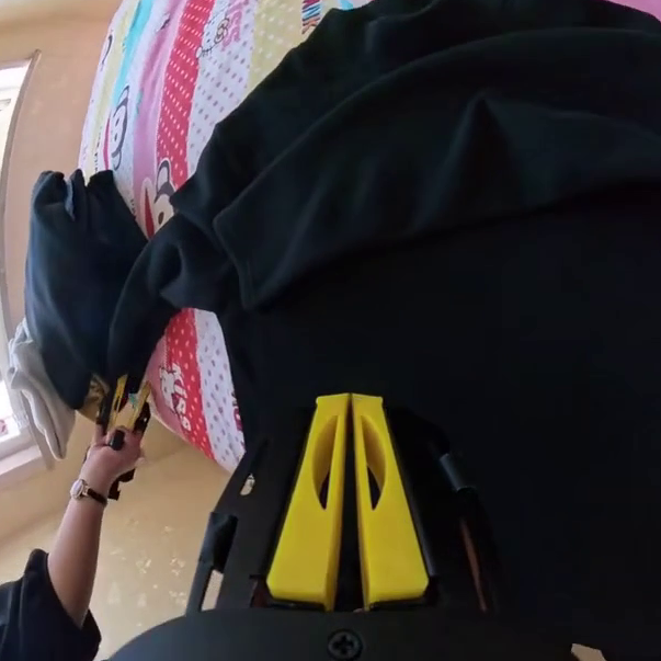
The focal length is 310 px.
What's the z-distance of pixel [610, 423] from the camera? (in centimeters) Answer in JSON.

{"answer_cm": 12.9}

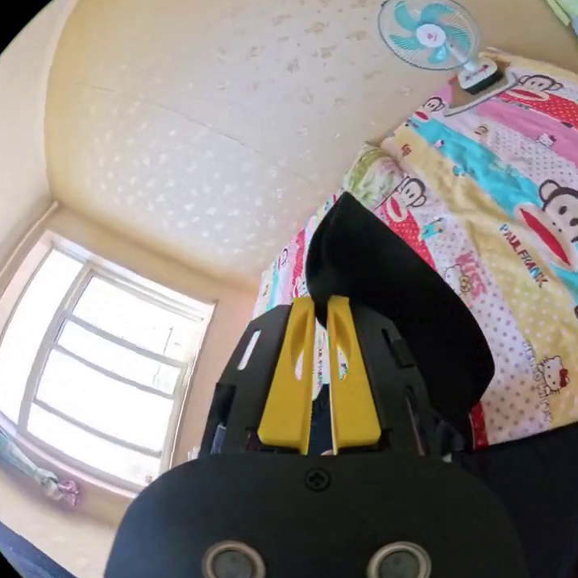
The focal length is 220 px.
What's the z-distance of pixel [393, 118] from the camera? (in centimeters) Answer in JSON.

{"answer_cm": 83.1}

